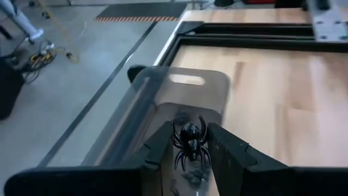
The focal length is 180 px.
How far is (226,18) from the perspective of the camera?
1.576 ft

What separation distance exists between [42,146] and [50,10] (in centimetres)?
342.8

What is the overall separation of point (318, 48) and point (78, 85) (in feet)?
6.435

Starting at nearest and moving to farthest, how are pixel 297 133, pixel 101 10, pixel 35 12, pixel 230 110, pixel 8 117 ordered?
pixel 297 133
pixel 230 110
pixel 8 117
pixel 101 10
pixel 35 12

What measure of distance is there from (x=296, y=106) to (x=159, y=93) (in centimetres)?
23.1

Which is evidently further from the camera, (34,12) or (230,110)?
(34,12)

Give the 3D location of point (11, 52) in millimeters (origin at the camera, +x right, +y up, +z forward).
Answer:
(-2397, 686, 2544)

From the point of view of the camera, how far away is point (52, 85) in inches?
75.64

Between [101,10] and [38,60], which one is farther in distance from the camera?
[101,10]

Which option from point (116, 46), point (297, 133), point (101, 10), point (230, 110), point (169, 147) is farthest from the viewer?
point (101, 10)

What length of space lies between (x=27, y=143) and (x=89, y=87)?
2.243 feet

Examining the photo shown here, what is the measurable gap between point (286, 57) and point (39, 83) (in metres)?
2.424

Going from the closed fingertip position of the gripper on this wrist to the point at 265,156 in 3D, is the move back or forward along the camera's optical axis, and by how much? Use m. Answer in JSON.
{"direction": "back", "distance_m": 0.044}

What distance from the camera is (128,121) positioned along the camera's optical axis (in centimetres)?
29.1

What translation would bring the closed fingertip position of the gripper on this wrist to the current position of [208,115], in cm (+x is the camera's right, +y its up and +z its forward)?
(4.4, -0.7, 18.6)

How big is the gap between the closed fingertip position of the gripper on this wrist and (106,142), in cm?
14.7

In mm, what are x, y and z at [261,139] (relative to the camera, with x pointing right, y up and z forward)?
(126, -58, 256)

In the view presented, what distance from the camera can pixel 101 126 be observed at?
1420 millimetres

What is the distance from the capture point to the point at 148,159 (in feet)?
0.203

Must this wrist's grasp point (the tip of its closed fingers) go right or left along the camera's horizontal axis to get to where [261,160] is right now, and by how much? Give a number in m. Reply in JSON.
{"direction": "right", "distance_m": 0.020}

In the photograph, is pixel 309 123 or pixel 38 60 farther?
pixel 38 60

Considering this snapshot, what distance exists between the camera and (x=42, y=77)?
204.8 centimetres

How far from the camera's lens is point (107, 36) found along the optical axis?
2379 mm

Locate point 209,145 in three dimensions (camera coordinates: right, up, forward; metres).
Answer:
(0.019, -0.025, 0.096)

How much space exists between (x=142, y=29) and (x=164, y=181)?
97.41 inches

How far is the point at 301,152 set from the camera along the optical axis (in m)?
0.236

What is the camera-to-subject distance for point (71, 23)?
114.57 inches
